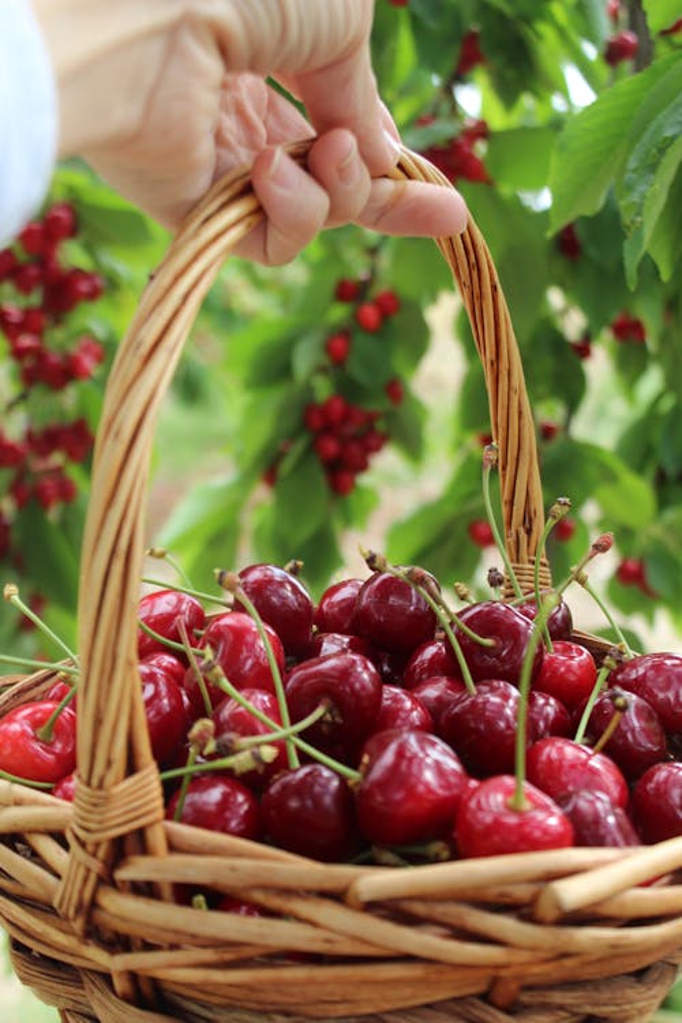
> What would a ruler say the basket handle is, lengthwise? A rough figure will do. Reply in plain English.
About 170 mm.
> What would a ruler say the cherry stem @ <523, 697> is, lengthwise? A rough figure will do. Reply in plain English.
About 46 mm.
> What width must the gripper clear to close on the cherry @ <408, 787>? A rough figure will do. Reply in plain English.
I'd put it at 25 mm.
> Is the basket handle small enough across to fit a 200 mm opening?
Yes
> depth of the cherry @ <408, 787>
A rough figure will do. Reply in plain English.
It's 357 mm away.
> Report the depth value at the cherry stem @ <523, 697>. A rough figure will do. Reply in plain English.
The camera is 359 mm from the cherry stem @ <523, 697>.
